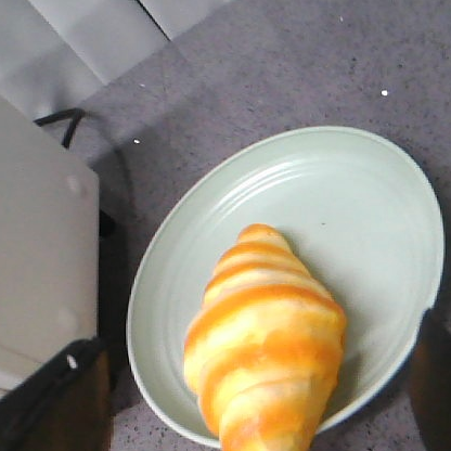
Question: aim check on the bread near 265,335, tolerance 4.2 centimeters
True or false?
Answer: False

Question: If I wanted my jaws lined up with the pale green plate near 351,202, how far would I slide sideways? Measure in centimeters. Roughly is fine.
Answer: I'd say 6 centimeters right.

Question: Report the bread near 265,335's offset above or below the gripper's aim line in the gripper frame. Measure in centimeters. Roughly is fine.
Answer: Move the gripper 5 centimeters down.

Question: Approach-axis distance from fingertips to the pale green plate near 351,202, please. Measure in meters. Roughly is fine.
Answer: The pale green plate near 351,202 is 0.20 meters ahead.

